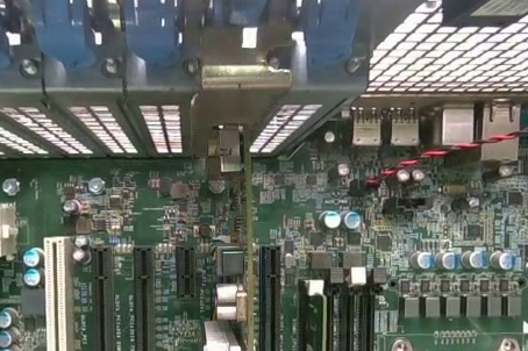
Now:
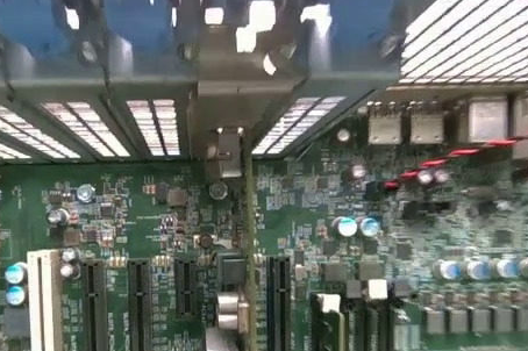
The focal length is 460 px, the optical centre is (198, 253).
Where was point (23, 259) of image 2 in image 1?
[39, 244]
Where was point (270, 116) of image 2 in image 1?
[262, 119]
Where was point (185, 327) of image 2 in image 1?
[185, 308]
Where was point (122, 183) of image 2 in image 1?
[130, 177]
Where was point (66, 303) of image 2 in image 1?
[77, 286]
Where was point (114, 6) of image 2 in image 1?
[133, 30]
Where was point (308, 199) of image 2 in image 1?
[298, 194]
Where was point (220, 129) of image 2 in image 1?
[221, 126]
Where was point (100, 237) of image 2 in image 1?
[109, 226]
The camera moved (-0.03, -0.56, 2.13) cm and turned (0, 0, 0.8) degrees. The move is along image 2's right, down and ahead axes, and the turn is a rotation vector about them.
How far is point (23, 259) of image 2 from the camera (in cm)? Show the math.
Match in image 1: (39, 244)
Lens distortion: small
Without the rotation = (39, 244) rotated by (0, 0, -0.8) degrees = (39, 246)
Parallax in x = 39 - 23 = 16 px
Pixels from centre = 39 - 198 = -159 px
Depth = (focal length * move right - pixels from centre * move ahead) / parallax = (460 * (-0.03) - (-159) * 2.13) / 16 = (-13.8 - (-338.67)) / 16 = 324.87 / 16 = 20.3 cm
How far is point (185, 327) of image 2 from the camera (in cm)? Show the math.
Match in image 1: (185, 308)
Lens distortion: small
Without the rotation = (185, 308) rotated by (0, 0, -0.8) degrees = (186, 308)
Parallax in y = 308 - 327 = -19 px
Pixels from centre = 308 - 253 = 55 px
Depth = (focal length * move down - pixels from centre * move ahead) / parallax = (460 * (-0.56) - 55 * 2.13) / (-19) = (-257.6 - 117.15) / (-19) = -374.75 / (-19) = 19.7 cm
